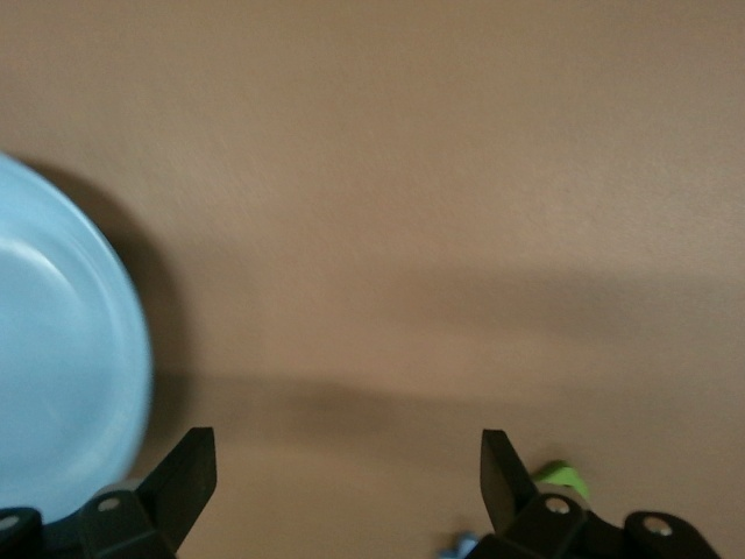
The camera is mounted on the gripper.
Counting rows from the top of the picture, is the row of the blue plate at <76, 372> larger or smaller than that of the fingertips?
smaller
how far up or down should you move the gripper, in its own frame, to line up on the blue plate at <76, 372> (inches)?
0.5 inches up
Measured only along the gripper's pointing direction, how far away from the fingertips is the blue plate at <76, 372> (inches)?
2.4 inches
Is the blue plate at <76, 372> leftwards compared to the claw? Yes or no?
yes
